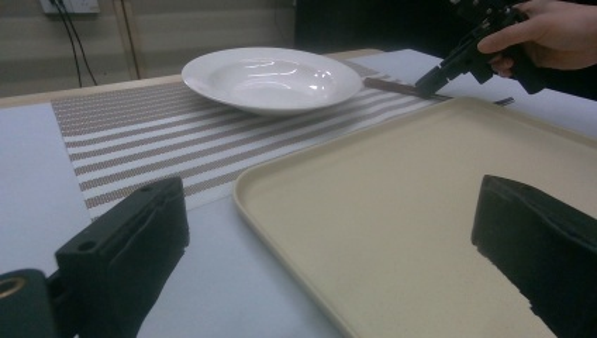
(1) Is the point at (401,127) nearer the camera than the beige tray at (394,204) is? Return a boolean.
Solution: False
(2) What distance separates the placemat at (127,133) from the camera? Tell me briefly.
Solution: About 29.8 cm from the camera.
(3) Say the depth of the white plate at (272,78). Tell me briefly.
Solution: About 43.0 cm from the camera.
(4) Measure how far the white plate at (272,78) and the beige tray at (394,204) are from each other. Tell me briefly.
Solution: Just about 27.1 cm.
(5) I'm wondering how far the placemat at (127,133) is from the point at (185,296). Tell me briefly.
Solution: It comes to 19.9 cm.
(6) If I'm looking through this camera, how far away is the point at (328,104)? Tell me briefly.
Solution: Depth: 31.3 cm.
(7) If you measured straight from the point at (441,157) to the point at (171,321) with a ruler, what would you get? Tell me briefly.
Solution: I'd say 26.9 cm.
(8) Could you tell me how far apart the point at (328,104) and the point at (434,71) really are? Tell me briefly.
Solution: 19.7 cm
